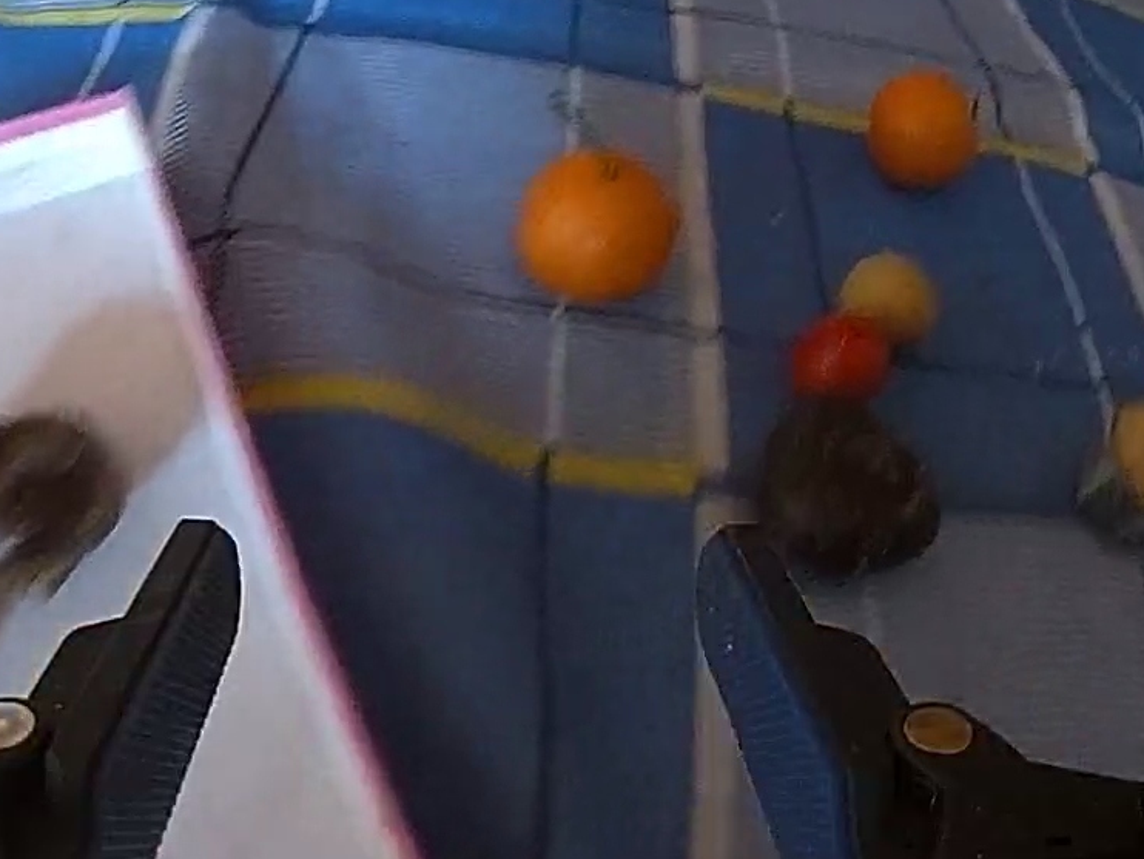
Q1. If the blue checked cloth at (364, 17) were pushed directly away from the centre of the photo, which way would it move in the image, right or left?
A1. left

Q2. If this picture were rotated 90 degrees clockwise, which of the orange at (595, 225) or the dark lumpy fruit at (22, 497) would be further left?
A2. the dark lumpy fruit

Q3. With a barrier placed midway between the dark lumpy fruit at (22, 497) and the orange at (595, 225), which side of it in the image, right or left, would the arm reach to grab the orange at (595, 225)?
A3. right

